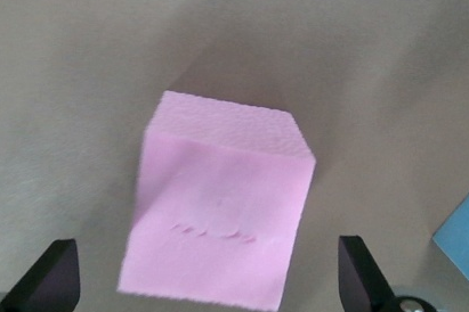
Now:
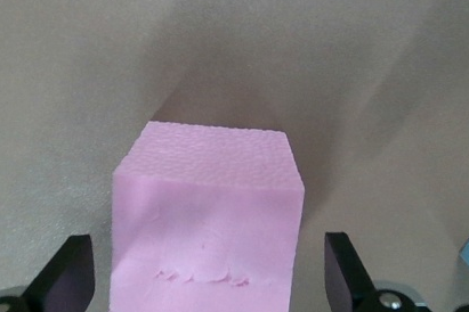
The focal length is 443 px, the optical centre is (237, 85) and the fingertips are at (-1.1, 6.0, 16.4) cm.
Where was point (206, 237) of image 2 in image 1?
[222, 196]
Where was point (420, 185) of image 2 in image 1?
[405, 172]
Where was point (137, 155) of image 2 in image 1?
[163, 118]
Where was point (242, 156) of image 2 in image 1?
[256, 128]
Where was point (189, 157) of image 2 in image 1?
[210, 125]
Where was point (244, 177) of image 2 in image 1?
[261, 145]
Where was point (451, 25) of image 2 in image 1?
[449, 30]
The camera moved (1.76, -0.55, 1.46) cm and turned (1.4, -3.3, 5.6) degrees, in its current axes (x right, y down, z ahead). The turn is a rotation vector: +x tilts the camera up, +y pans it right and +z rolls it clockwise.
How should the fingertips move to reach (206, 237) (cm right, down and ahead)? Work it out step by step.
Match in image 1: (222, 196)
Lens distortion: small
Without the rotation = (222, 196) rotated by (-1.4, 3.3, -5.6) degrees = (259, 207)
Parallax in x = 259 - 206 = 53 px
Pixels from centre = 259 - 237 = 22 px
Depth = (focal length · move right - pixels from centre · move ahead) / parallax = (443 · 1.76 - 22 · 1.46) / 53 = (779.68 - 32.12) / 53 = 747.56 / 53 = 14.1 cm
Right of the camera = (x - centre x) · depth / focal length = (206 - 237) · 14.1 / 443 = -1.0 cm
Down from the camera = (y - centre y) · depth / focal length = (237 - 85) · 14.1 / 443 = 4.8 cm
From the fingertips = (right, down, depth) - fingertips = (-1.0, 4.8, 14.1) - (-1.1, 6.0, 16.4) = (0.1, -1.2, -2.3) cm
Would closing now pinch that exact spot? maybe
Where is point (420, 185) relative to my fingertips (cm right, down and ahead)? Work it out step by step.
Match in image 1: (405, 172)
Lens distortion: small
Without the rotation = (405, 172) rotated by (-1.4, 3.3, -5.6) degrees = (444, 167)
Parallax in x = 444 - 420 = 24 px
Pixels from centre = 444 - 237 = 207 px
Depth = (focal length · move right - pixels from centre · move ahead) / parallax = (443 · 1.76 - 207 · 1.46) / 24 = (779.68 - 302.22) / 24 = 477.46 / 24 = 19.9 cm
Right of the camera = (x - centre x) · depth / focal length = (420 - 237) · 19.9 / 443 = 8.2 cm
Down from the camera = (y - centre y) · depth / focal length = (185 - 85) · 19.9 / 443 = 4.5 cm
From the fingertips = (right, down, depth) - fingertips = (8.2, 4.5, 19.9) - (-1.1, 6.0, 16.4) = (9.3, -1.5, 3.5) cm
Would closing now pinch that exact spot? no
